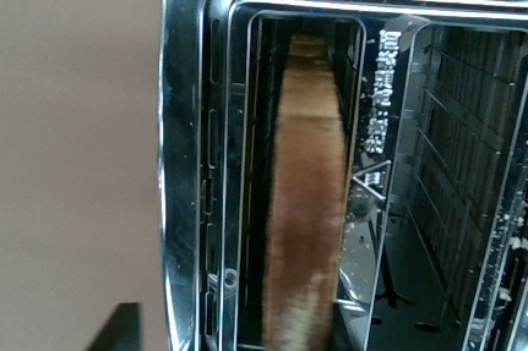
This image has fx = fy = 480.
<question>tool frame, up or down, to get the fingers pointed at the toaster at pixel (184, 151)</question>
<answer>up</answer>
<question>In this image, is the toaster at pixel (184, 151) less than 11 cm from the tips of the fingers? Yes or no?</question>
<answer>yes</answer>
